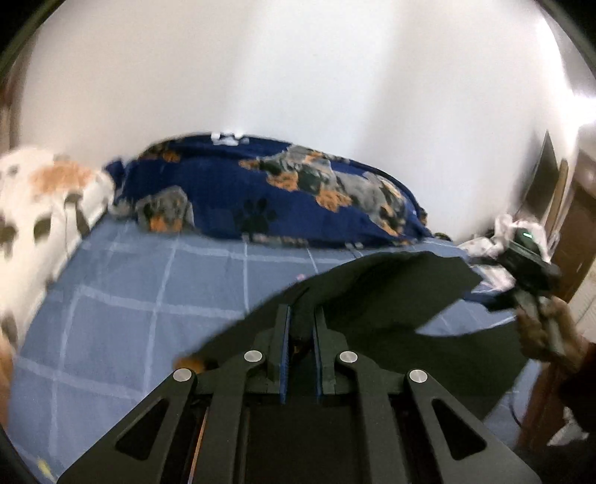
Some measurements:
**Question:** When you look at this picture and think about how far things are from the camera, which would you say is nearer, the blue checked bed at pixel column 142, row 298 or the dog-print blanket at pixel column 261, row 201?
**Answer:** blue checked bed

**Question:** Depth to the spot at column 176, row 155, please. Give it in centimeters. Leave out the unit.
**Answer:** 41.9

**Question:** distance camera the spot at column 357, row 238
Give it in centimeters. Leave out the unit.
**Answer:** 50.1

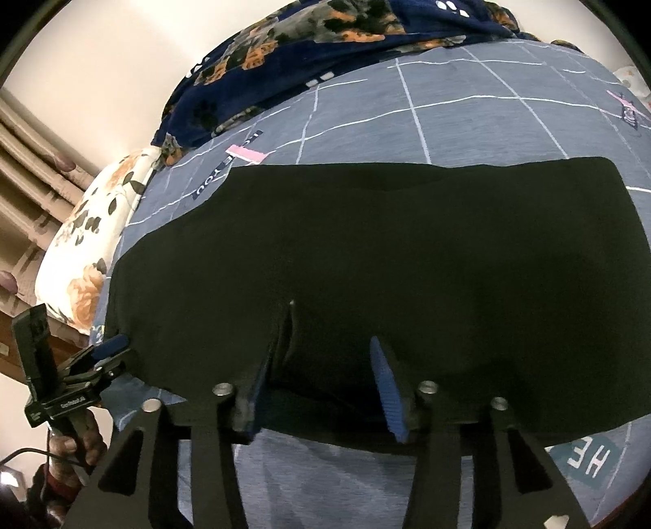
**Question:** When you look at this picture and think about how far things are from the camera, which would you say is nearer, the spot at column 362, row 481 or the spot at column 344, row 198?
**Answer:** spot at column 362, row 481

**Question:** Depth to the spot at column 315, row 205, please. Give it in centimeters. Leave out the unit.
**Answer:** 17.8

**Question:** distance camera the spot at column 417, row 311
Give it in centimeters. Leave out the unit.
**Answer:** 11.9

